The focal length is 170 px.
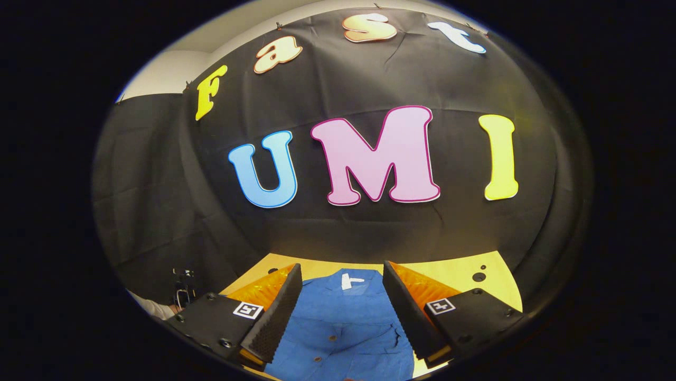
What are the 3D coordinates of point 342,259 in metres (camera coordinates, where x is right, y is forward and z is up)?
(0.012, 0.685, -0.320)

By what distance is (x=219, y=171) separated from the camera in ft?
2.224

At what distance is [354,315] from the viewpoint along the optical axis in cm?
38.7

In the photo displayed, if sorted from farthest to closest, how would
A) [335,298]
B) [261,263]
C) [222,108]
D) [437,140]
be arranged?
[261,263]
[222,108]
[335,298]
[437,140]

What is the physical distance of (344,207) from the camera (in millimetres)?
573

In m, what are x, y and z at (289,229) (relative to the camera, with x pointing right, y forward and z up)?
(-0.214, 0.691, -0.171)

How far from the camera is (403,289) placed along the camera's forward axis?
92mm

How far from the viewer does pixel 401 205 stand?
506 millimetres

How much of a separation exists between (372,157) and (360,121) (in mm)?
126

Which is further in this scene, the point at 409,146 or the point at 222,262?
the point at 222,262

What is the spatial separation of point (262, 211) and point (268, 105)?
497 millimetres

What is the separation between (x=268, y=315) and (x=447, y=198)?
540 mm

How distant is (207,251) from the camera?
737 mm

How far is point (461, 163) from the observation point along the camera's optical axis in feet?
1.296

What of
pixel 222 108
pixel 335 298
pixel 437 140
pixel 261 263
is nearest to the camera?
pixel 437 140

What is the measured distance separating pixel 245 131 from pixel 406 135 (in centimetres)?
58.7

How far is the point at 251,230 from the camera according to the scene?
2.553 ft

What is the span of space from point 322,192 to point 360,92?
390 mm

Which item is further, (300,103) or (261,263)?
(261,263)

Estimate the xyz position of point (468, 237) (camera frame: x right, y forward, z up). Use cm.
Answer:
(47.9, 47.4, -18.3)

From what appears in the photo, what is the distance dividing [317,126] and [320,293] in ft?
2.128

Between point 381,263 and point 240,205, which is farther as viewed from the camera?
point 240,205

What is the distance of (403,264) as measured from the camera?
1.967 feet
